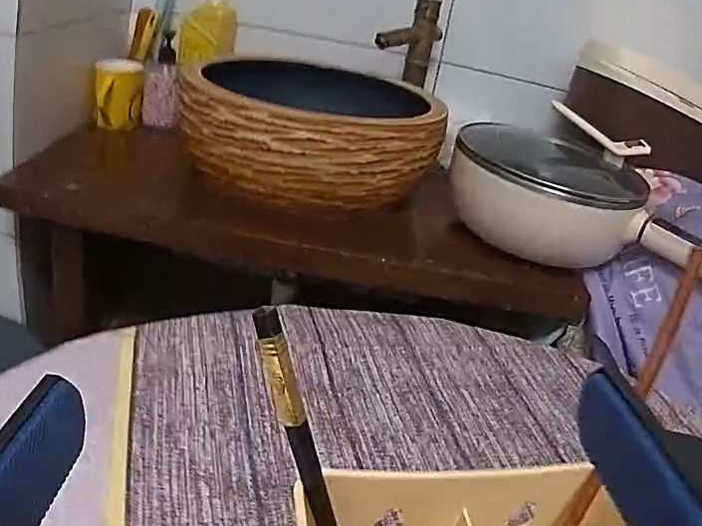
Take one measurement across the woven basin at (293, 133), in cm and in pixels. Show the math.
Physical size ≈ 34.3 cm
Edge pixels: (180, 113), (435, 162)
Apparent size = sqrt((435 - 180)^2 + (162 - 113)^2) = 260 px
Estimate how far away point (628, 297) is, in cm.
73.1
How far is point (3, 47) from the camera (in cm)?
72.1
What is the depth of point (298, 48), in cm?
110.0
